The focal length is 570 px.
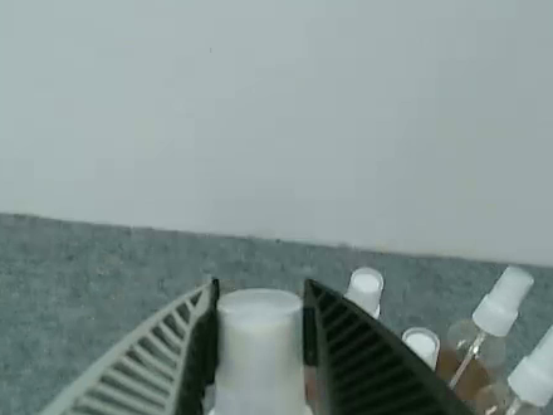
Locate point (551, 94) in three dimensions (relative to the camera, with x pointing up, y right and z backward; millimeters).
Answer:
(113, 276, -562)

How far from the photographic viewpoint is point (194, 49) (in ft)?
1.793

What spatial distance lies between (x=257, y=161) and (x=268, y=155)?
14 mm

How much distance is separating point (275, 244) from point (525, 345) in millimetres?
278

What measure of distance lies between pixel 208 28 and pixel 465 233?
0.378 m

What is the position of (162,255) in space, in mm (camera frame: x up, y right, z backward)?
(-50, -117, -587)

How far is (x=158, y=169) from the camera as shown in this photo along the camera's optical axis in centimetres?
61.2

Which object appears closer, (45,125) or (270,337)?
(270,337)

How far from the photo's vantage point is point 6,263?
21.06 inches

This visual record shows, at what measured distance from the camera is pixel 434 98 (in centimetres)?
57.9

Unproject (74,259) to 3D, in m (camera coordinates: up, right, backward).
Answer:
(-0.051, -0.196, -0.560)

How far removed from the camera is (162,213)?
0.642m

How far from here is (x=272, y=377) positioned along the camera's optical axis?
4.89 inches

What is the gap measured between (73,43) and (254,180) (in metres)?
0.224

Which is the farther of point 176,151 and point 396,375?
point 176,151

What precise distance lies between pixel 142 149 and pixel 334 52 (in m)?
0.222

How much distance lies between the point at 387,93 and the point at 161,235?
0.282 metres

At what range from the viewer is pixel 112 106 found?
57.1 cm

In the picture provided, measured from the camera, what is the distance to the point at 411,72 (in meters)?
0.562

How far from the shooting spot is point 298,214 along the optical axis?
0.651 metres
